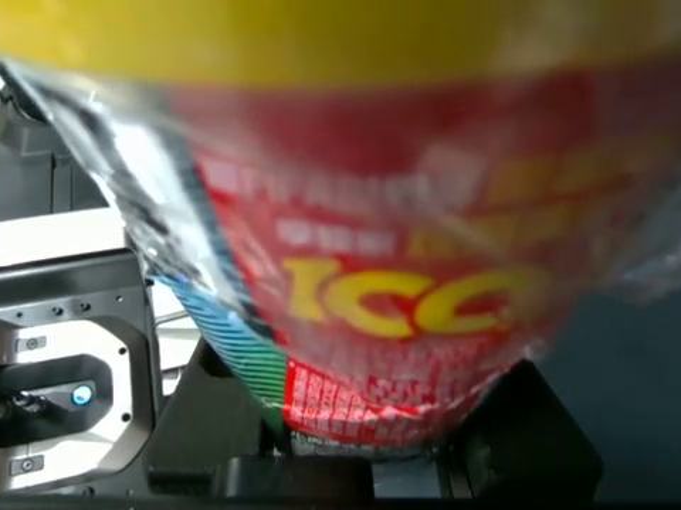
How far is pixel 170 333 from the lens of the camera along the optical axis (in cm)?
44.9

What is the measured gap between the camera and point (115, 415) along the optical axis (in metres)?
0.382

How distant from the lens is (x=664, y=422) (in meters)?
0.231

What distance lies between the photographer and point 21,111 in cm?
47.0

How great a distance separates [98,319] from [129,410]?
97mm

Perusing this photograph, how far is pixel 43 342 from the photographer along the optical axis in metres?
0.401

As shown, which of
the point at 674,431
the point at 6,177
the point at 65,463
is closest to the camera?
the point at 674,431

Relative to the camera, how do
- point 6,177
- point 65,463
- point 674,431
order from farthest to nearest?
1. point 6,177
2. point 65,463
3. point 674,431

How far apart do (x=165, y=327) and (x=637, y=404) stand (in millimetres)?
387

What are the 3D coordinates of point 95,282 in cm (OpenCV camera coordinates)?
(-24.2, 2.7, 44.0)

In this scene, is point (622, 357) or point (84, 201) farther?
point (84, 201)

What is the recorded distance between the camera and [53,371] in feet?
1.300

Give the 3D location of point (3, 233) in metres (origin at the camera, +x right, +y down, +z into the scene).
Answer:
(-0.326, -0.021, 0.423)

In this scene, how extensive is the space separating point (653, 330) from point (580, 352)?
3.8 centimetres

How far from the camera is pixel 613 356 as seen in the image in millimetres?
243

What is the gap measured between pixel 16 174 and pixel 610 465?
0.545 meters

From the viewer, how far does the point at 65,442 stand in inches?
14.39

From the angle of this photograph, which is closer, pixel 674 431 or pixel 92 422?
pixel 674 431

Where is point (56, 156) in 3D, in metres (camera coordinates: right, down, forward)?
(-0.302, -0.105, 0.469)

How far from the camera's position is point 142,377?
407 millimetres

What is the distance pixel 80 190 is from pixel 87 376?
0.187 m

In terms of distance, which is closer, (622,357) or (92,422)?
(622,357)

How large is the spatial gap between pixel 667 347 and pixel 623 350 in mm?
21
